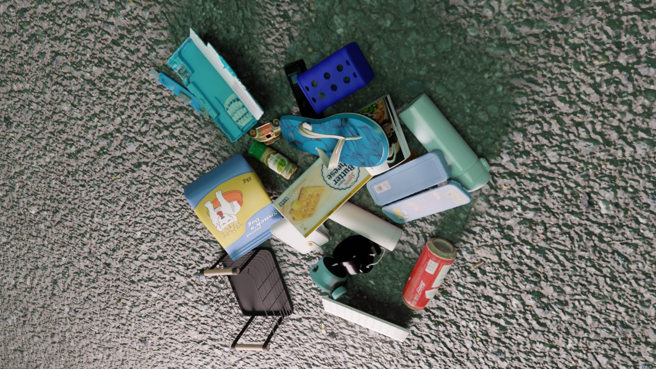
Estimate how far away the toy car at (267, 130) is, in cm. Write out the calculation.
Opposite edges: (248, 133), (279, 120)
True span ≈ 7.3 cm
Apparent span = √((279 − 248)² + (133 − 120)²) = 34 px
Focal length ≈ 470 px
Distance from the camera = focal length × true span ÷ apparent span = 470 × 7.3 ÷ 34 = 100.9 cm
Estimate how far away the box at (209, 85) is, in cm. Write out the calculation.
Opposite edges: (181, 45), (251, 129)
True span ≈ 23.1 cm
Apparent span = √((251 − 181)² + (129 − 45)²) = 109 px
Distance from the camera = focal length × true span ÷ apparent span = 470 × 23.1 ÷ 109 = 99.6 cm
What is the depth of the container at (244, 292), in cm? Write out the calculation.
Opposite edges: (225, 252), (262, 350)
True span ≈ 26.6 cm
Apparent span = √((262 − 225)² + (350 − 252)²) = 105 px
Distance from the camera = focal length × true span ÷ apparent span = 470 × 26.6 ÷ 105 = 119.1 cm
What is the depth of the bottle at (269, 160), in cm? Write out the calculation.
Opposite edges: (251, 145), (293, 173)
True span ≈ 11.5 cm
Apparent span = √((293 − 251)² + (173 − 145)²) = 50 px
Distance from the camera = focal length × true span ÷ apparent span = 470 × 11.5 ÷ 50 = 108.1 cm
